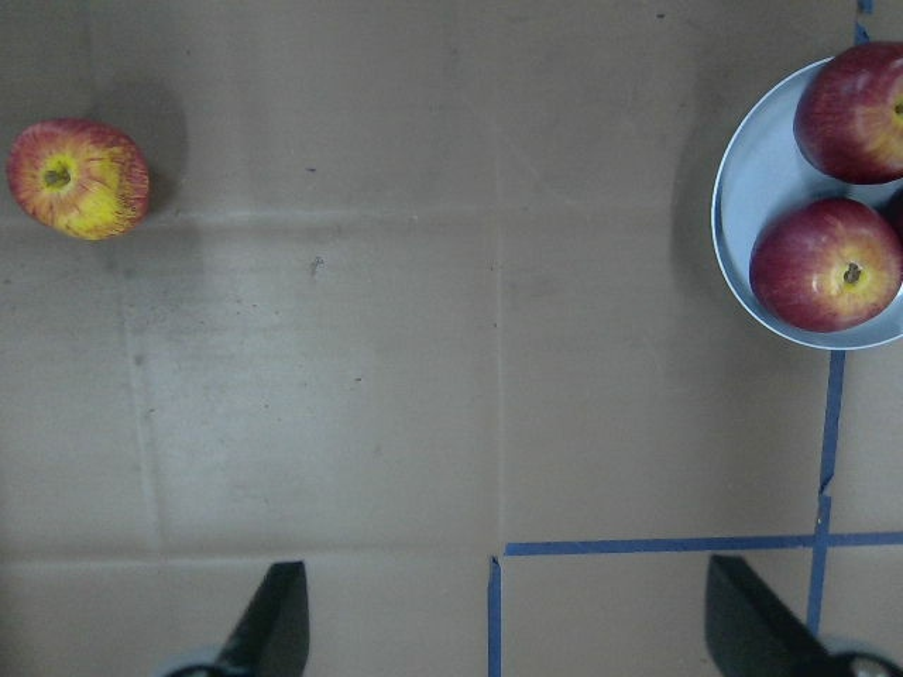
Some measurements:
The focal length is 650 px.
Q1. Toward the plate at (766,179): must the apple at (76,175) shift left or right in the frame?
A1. Right.

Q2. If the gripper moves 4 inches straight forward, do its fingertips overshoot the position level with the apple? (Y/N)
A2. N.

